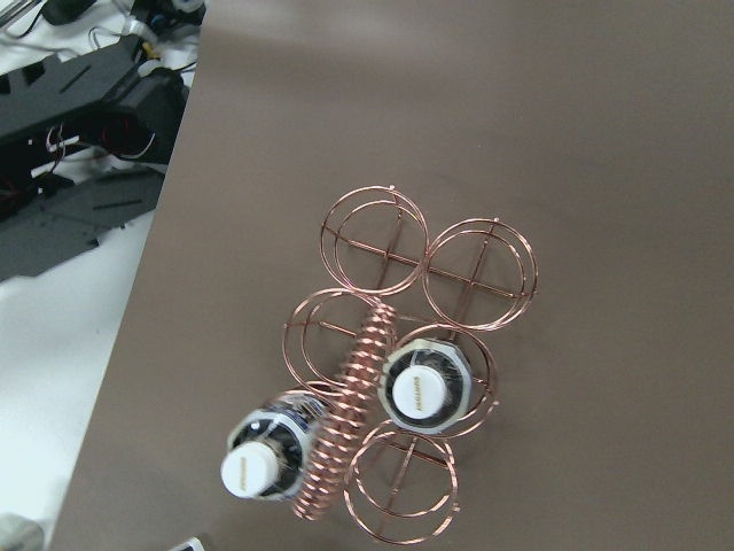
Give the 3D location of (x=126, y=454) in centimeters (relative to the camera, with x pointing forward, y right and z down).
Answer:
(54.2, -24.5, 17.8)

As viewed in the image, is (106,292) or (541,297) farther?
(106,292)

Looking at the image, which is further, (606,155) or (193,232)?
(193,232)

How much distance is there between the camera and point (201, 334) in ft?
1.763

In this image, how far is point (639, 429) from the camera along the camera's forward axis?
47.6cm

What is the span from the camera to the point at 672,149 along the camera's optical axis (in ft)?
1.596

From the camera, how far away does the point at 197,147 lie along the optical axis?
1.798 feet

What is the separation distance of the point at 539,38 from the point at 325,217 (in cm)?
26.7

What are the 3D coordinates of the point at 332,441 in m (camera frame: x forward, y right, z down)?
(0.384, -0.026, 0.117)

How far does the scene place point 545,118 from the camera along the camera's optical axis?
50.3cm

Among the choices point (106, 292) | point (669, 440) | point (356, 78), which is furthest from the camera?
point (106, 292)

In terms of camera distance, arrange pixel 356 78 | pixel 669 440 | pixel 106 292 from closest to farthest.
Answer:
pixel 669 440
pixel 356 78
pixel 106 292

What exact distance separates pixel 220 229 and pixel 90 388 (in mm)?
289

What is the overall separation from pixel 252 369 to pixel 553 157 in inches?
13.90

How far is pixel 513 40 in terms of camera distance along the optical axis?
511 mm

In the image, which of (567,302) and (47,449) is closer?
(567,302)

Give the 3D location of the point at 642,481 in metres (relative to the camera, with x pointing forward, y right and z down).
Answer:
(0.473, 0.245, 0.180)

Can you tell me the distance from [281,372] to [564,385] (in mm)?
267

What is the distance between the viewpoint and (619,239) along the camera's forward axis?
48.8cm

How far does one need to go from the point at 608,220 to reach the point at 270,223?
322 mm

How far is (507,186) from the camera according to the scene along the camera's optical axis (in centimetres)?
50.5

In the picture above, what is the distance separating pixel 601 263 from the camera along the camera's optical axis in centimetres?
48.9

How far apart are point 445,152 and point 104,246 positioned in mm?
428
